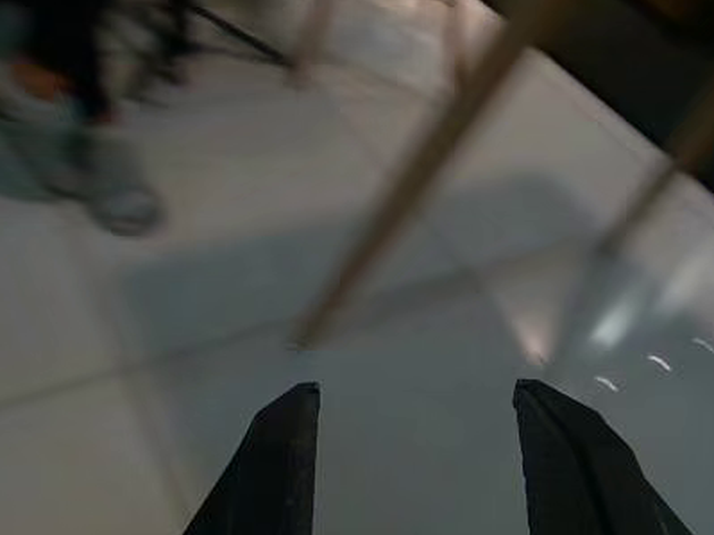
Work out how far pixel (x=596, y=484) is from the camera's viewpoint. In cm, please.
7.8
how much further back is pixel (x=113, y=374) compared to pixel (x=539, y=467)
In cm, please.
80.1
Estimate the distance between the camera and pixel (x=58, y=126). In cm, please.
102.3
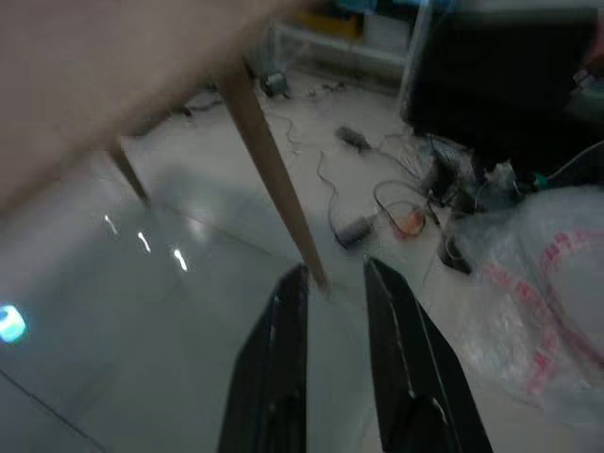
Work out how far pixel (x=412, y=166) is from the camera's viewpoint. In cm, please.
125.8
how much further back is pixel (x=431, y=163) compared to pixel (x=516, y=273)
In cm, please.
37.6
Estimate the distance between the camera and pixel (x=532, y=356). In cm, please.
80.9
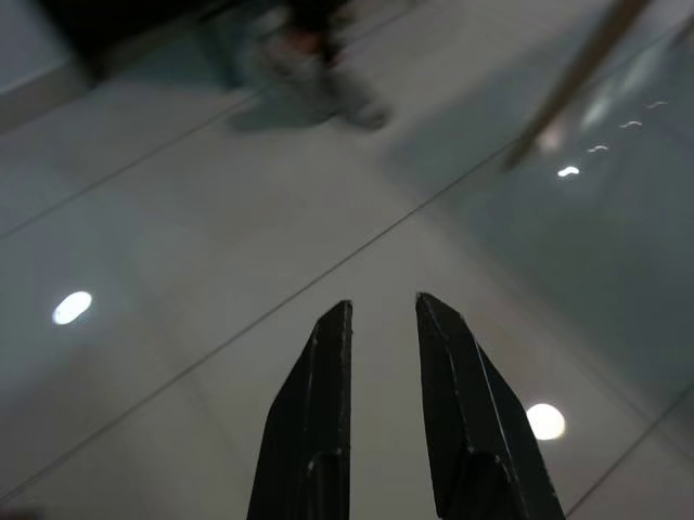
Work out how far pixel (x=333, y=151) is from the camera's viewpoint. In cm, please.
100.2
Estimate the distance between the camera and pixel (x=136, y=381). In cm, please.
81.1
